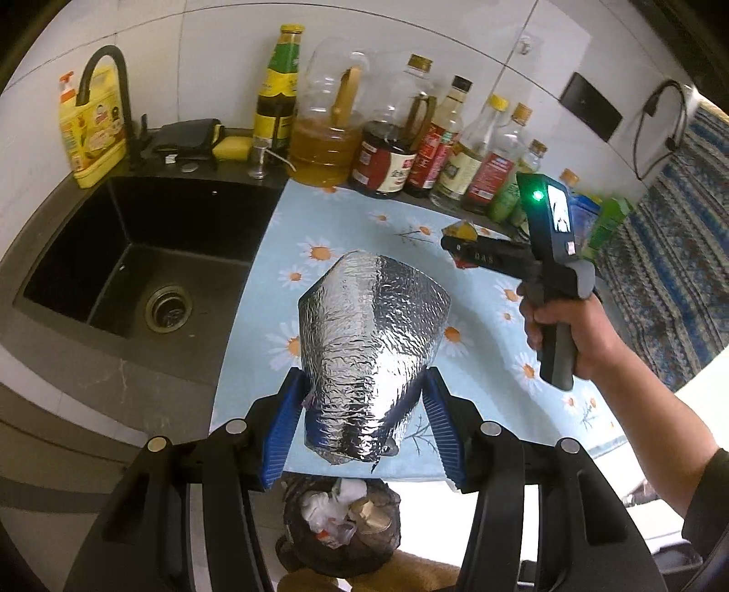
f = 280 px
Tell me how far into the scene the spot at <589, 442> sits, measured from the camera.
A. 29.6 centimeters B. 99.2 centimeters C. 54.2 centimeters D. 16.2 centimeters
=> A. 29.6 centimeters
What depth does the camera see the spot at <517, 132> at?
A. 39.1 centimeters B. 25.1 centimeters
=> A. 39.1 centimeters
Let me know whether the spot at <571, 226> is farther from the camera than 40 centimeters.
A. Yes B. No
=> B. No
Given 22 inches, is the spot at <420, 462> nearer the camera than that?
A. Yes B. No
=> A. Yes
